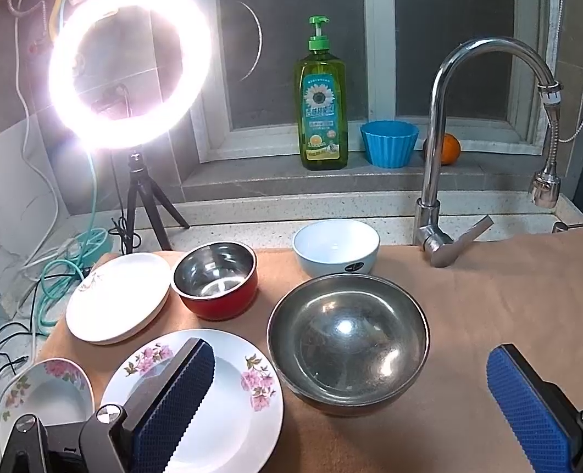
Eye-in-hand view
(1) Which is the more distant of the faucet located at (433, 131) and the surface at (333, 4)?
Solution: The surface at (333, 4).
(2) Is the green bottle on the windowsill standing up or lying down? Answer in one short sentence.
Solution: The green bottle is standing upright.
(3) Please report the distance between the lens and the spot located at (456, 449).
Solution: 0.234 meters.
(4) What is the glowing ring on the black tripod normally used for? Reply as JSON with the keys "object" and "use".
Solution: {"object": "ring light", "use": "giving even lighting for photos or video"}
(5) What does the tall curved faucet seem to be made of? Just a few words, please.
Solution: Shiny chrome-like metal
